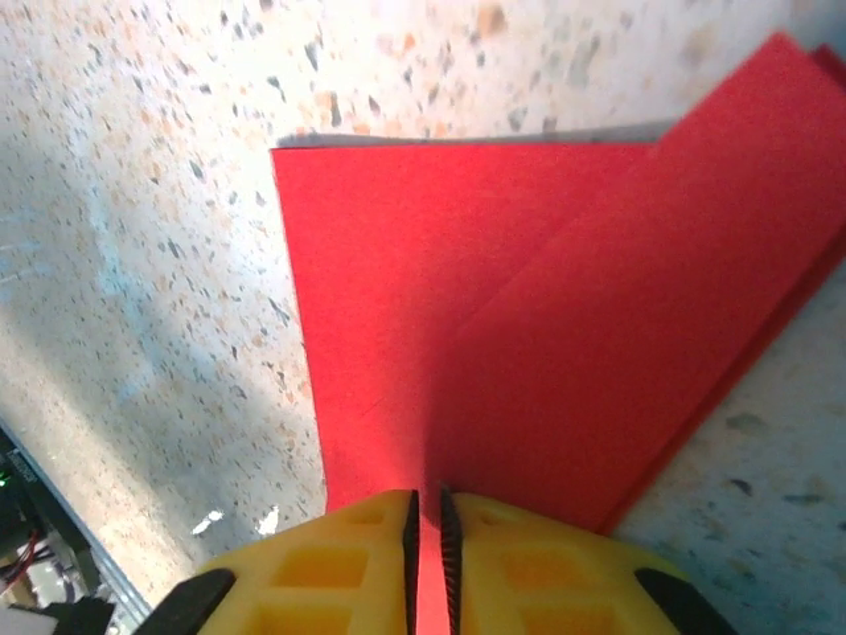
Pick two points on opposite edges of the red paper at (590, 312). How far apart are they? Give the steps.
Real size: about 4.6 cm
Edges: (552, 146), (633, 498)
Apparent size = sqrt((633 - 552)^2 + (498 - 146)^2) = 361 px
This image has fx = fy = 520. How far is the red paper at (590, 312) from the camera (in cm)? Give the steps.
Distance from the camera = focal length * real size / apparent size = 520 * 4.6 / 361 = 6.6 cm
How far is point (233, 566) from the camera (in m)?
0.064
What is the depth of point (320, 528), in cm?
7.4
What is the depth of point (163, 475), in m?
0.195
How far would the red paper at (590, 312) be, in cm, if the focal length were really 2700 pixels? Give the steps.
Distance from the camera = focal length * real size / apparent size = 2700 * 4.6 / 361 = 34.4 cm
